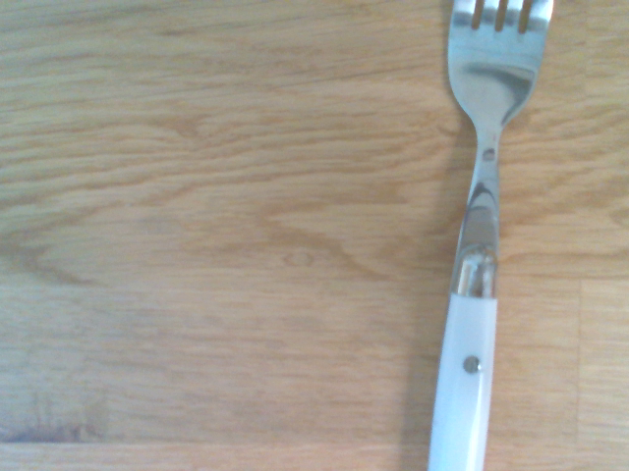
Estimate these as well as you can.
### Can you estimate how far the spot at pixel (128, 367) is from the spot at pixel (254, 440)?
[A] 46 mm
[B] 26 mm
[A] 46 mm

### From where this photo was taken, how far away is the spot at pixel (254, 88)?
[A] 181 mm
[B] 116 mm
[A] 181 mm

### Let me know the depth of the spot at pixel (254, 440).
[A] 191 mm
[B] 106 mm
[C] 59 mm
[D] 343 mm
[A] 191 mm

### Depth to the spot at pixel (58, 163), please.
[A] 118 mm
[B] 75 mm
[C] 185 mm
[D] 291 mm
[C] 185 mm

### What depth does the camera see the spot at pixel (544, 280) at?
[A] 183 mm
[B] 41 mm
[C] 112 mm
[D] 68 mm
[A] 183 mm

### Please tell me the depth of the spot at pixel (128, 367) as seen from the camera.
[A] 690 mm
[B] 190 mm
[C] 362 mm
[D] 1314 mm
[B] 190 mm

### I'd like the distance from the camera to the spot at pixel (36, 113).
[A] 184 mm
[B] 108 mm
[A] 184 mm

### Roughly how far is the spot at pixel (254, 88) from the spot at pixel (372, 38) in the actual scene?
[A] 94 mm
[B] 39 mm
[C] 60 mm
[B] 39 mm

